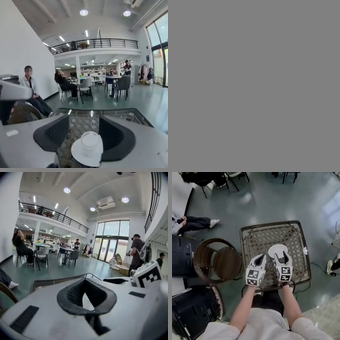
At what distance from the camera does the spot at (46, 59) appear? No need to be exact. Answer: around 240 centimetres
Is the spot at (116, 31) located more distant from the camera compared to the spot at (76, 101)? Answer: yes
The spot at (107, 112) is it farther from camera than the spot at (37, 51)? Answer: no
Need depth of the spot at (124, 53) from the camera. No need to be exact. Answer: around 379 centimetres
